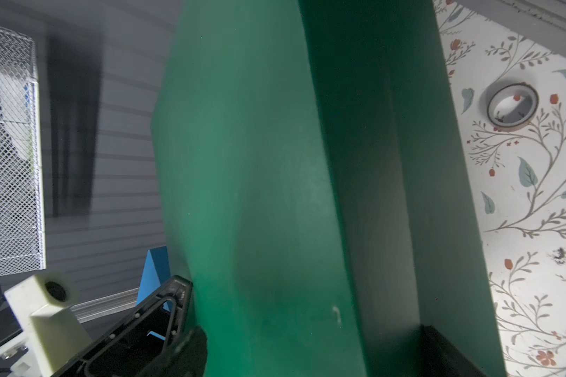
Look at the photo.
[request] How far is the box at (264,182) from where the fingertips are? Roughly is fine.
[reply] 6 cm.
[request] How far forward, along the gripper's axis, is the tape roll at (511,105) from the tips of the jaws? Roughly is fine.
[reply] 23 cm.
[request] how far left or right do the fingers have to go to be in line with the tape roll at (511,105)
Roughly is fine.
[reply] 22 cm right.
[request] Which direction along the image's vertical axis must the gripper shift to point at the tape roll at (511,105)?
[reply] Up.
